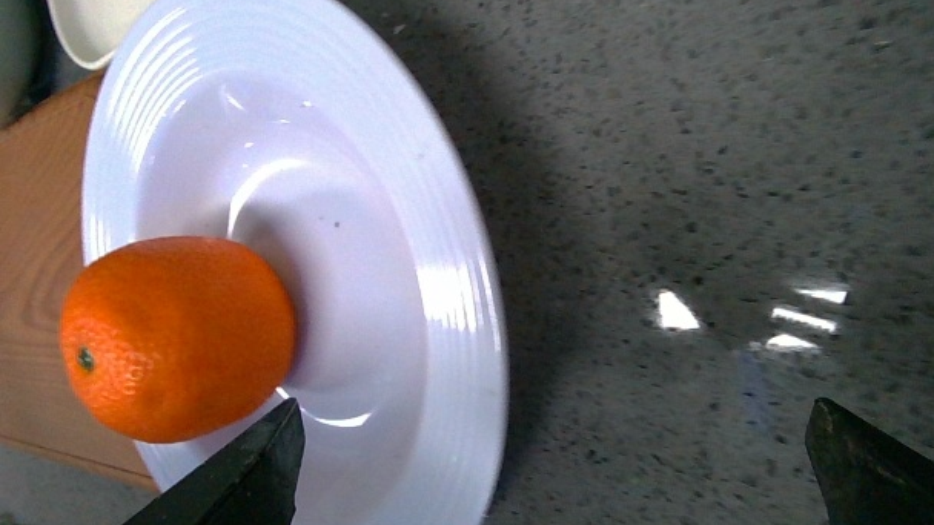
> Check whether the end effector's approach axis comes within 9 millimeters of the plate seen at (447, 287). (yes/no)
No
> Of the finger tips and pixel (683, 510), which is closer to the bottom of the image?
Pixel (683, 510)
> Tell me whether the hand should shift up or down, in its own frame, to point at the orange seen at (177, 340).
Down
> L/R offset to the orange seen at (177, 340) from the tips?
104 millimeters left
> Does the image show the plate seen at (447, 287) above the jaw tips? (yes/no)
Yes
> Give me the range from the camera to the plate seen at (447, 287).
Approx. 152 millimeters
